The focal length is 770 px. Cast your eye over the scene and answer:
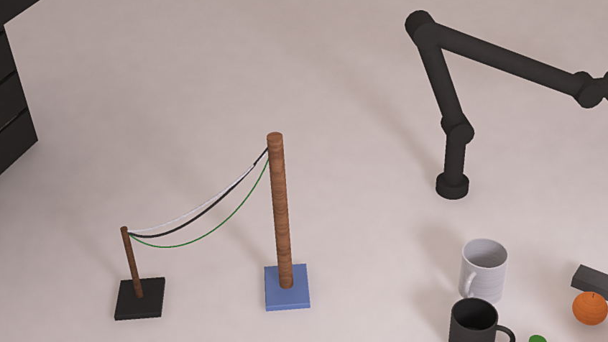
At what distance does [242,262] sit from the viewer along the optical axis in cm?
165.2

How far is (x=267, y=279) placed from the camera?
1584mm

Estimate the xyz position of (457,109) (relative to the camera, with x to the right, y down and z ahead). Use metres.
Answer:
(0.334, -0.134, 1.663)

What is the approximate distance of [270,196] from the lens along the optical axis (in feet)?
6.02

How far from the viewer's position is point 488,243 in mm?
1534

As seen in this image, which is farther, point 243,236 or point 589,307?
point 243,236

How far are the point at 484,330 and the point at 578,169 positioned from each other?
2.239ft

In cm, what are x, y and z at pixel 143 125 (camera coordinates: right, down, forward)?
(-44.4, -12.6, 212.1)

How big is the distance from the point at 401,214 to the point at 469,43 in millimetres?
426

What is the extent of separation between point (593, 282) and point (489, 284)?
0.22 meters

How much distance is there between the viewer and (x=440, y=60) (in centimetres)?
158.6

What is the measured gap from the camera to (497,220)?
172.7 cm

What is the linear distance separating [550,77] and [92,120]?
48.74 inches

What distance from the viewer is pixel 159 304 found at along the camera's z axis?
1.54 metres

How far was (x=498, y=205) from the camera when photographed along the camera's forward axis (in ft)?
5.81

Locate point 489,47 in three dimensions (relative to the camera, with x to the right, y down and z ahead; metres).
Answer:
(0.382, -0.254, 1.578)

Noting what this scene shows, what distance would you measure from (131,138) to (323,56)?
0.68 m

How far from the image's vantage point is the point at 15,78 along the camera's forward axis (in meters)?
1.94

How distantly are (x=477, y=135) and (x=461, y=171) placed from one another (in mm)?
273
